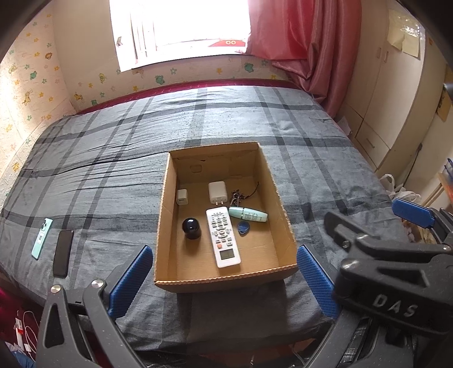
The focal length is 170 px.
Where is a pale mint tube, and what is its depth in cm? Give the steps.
Pixel: (239, 212)
Opposite edges: (228, 210), (267, 218)
Size in the image = sqrt((267 - 228)^2 + (218 - 210)^2) = 40 px
Actual size ≈ 8.9 cm
Depth = focal length * actual size / size in the image = 170 * 8.9 / 40 = 37.8 cm
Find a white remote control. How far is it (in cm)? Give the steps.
Pixel: (219, 222)
Opposite edges: (211, 239), (233, 234)
Size in the image = sqrt((233 - 211)^2 + (239 - 234)^2) = 23 px
Actual size ≈ 4.8 cm
Depth = focal length * actual size / size in the image = 170 * 4.8 / 23 = 35.5 cm
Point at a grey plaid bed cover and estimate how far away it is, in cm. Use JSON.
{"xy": [92, 174], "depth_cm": 52.5}
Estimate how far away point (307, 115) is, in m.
0.706
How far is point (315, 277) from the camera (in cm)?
8.3
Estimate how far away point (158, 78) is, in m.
1.091
